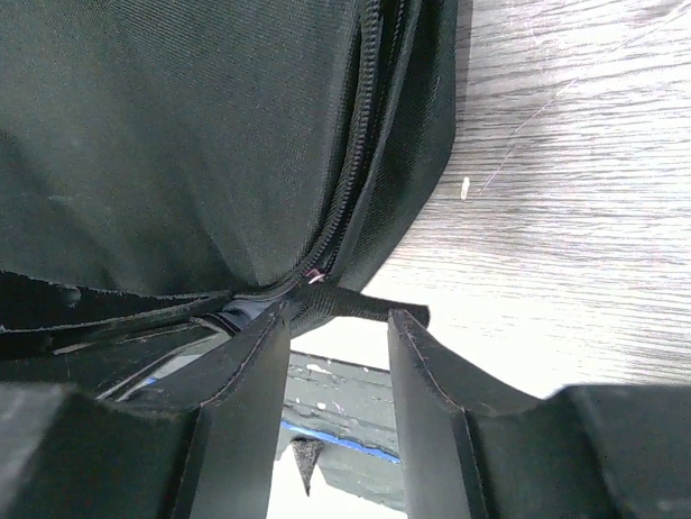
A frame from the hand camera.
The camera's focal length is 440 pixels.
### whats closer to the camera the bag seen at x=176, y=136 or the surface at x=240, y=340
surface at x=240, y=340

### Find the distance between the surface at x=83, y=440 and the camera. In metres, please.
0.038

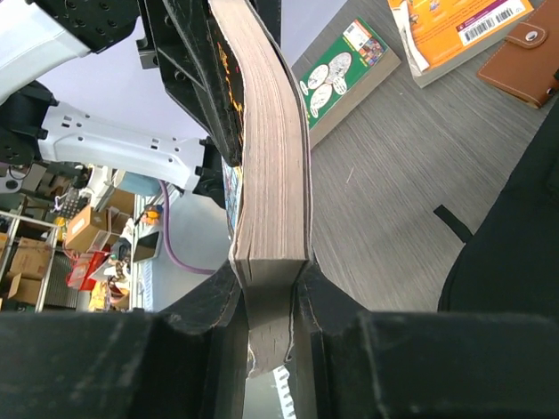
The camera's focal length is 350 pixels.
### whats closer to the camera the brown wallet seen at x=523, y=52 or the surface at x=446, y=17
brown wallet seen at x=523, y=52

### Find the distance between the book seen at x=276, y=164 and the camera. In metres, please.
0.100

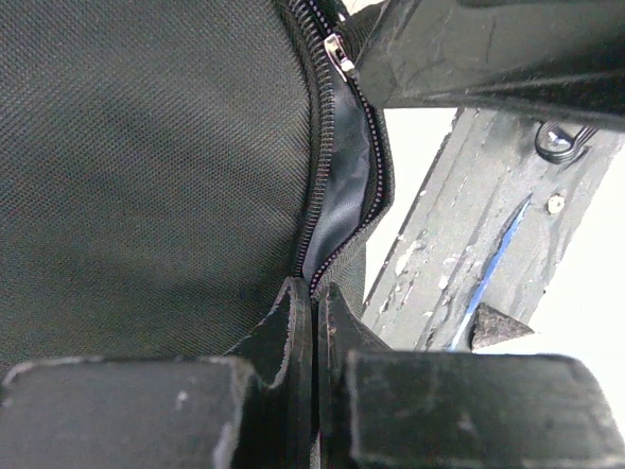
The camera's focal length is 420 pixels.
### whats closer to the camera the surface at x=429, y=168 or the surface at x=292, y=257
surface at x=292, y=257

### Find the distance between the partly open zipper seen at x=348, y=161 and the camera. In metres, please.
0.130

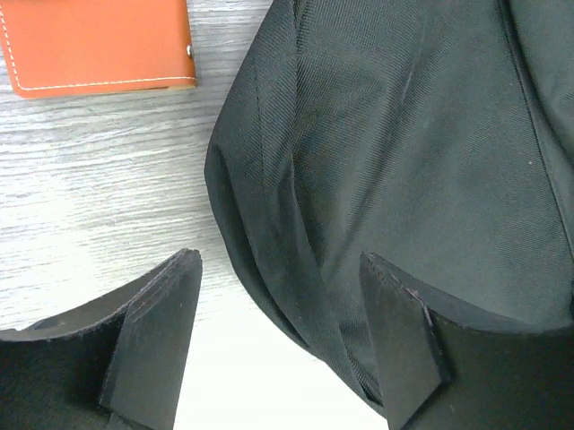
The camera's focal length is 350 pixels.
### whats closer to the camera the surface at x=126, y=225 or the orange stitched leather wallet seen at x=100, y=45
orange stitched leather wallet seen at x=100, y=45

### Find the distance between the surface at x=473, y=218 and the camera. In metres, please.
0.217

